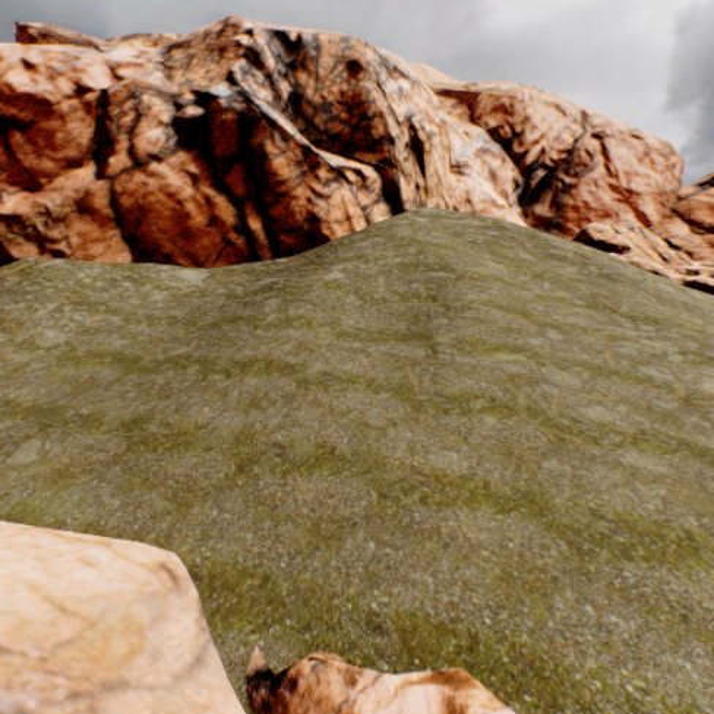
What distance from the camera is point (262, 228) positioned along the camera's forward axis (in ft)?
79.8

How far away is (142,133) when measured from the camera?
22.0 m

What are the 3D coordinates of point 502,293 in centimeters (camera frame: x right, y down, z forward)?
(544, -250, 1820)

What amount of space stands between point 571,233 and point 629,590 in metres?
49.4

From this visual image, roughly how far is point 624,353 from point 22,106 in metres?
28.4

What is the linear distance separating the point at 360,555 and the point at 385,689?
227 cm

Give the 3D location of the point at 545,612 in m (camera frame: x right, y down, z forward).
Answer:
(2.44, 3.33, 6.80)

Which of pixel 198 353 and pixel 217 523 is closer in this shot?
pixel 217 523

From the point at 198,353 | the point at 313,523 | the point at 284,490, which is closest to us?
the point at 313,523

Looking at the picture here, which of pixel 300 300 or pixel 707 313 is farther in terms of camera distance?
pixel 707 313

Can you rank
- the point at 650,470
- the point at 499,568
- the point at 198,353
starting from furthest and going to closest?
the point at 198,353
the point at 650,470
the point at 499,568

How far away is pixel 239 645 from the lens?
652cm

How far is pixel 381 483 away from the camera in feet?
29.7

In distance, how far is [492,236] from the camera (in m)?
25.9

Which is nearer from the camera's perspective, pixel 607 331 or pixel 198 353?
pixel 198 353

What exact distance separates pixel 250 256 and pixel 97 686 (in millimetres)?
21616

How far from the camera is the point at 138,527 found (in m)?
8.51

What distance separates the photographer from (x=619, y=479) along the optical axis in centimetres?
936

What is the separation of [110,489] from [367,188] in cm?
2219

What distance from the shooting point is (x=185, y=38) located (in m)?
26.1

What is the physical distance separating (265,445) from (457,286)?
11380 mm

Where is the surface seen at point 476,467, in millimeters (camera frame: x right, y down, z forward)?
(2250, 2081, 9545)

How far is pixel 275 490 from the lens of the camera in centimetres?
904
